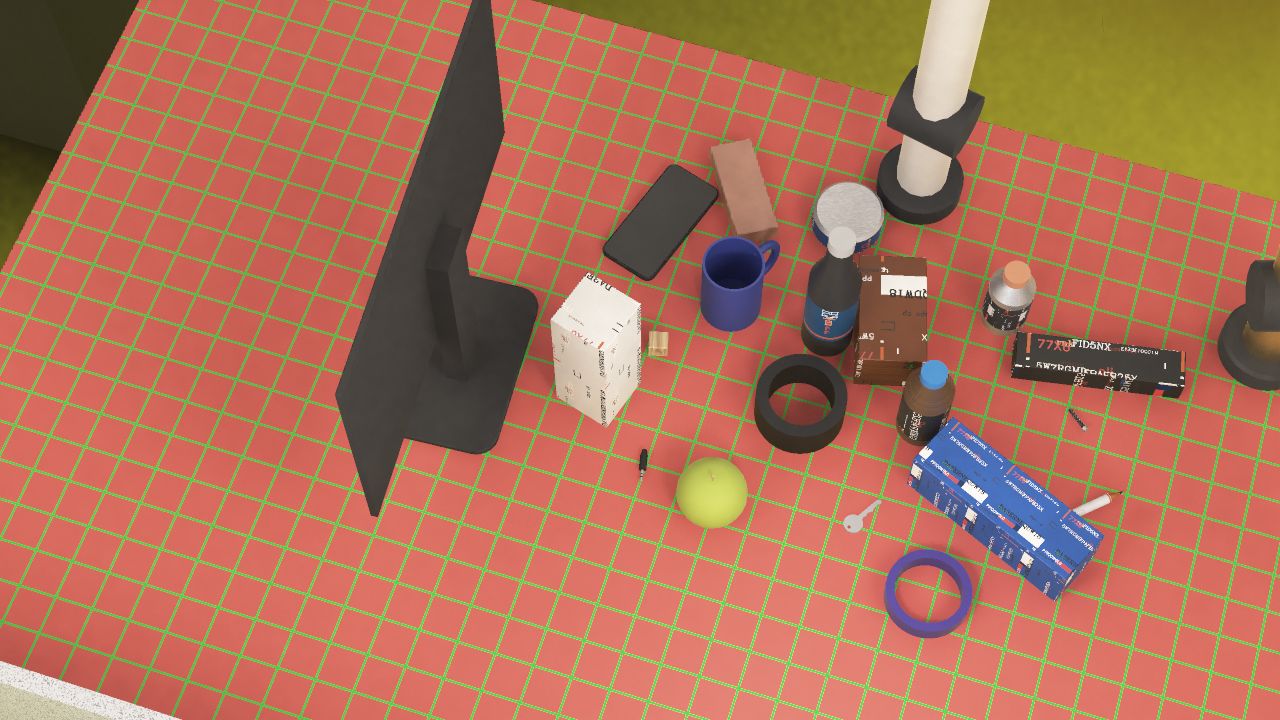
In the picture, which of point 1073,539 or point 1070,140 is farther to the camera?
point 1070,140

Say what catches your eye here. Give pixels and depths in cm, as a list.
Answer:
- bottle [925,403]: 242.9 cm
- key [857,519]: 247.9 cm

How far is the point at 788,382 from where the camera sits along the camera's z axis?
255.2cm

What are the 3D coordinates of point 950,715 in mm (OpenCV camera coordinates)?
(338, 386, 2382)

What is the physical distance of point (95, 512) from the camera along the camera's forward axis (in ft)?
8.16

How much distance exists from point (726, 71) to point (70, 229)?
828 millimetres

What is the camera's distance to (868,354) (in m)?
2.50

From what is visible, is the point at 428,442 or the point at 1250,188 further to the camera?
the point at 1250,188

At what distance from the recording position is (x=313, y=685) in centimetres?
239.8

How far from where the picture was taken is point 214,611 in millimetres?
2435

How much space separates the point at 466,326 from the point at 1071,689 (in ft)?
2.56

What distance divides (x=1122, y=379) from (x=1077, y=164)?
309 mm

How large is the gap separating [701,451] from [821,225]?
12.43 inches

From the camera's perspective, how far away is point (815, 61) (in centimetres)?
362.7

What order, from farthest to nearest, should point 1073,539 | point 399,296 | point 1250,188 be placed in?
1. point 1250,188
2. point 1073,539
3. point 399,296

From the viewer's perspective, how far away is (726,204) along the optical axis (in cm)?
263.8

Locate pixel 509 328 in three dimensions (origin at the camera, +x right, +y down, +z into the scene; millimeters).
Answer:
(-153, -37, 2577)

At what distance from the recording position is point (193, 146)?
2698 mm
